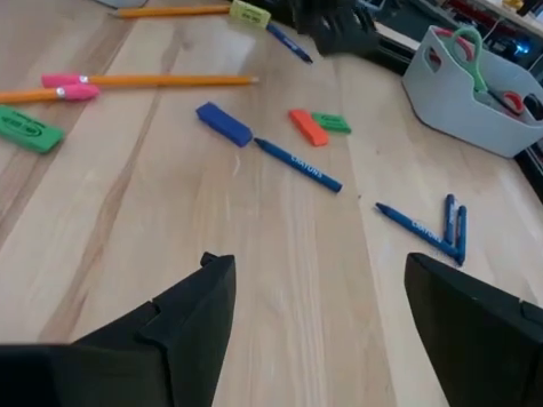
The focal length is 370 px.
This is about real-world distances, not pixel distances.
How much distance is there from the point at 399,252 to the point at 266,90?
211 mm

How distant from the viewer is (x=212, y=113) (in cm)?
31.7

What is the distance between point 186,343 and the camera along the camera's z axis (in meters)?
0.067

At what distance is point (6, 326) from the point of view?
17.3cm

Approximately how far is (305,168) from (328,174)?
0.028m

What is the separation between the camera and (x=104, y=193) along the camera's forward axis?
237mm

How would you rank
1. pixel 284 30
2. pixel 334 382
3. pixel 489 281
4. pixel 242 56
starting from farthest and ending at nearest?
pixel 284 30, pixel 242 56, pixel 489 281, pixel 334 382

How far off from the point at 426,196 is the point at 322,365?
23.3 cm

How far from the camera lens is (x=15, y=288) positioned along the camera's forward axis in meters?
0.185

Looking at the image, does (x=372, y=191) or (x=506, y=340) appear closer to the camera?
(x=506, y=340)

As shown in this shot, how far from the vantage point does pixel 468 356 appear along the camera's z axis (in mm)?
74

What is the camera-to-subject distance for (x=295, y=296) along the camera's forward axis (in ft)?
0.795

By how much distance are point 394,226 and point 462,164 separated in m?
0.198

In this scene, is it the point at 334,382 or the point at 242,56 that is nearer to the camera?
the point at 334,382

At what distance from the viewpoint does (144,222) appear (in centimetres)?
23.6

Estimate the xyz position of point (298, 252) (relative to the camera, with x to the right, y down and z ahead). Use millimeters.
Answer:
(20, 35, 267)

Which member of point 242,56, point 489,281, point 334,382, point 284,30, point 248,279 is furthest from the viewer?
point 284,30

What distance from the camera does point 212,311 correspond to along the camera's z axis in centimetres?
8.2

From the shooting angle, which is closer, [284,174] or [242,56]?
[284,174]

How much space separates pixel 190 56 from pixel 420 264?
34.4cm

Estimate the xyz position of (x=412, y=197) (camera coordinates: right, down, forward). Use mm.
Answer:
(142, -6, 368)

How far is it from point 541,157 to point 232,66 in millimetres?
3281

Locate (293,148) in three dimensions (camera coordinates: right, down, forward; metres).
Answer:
(0.020, -0.051, 0.343)
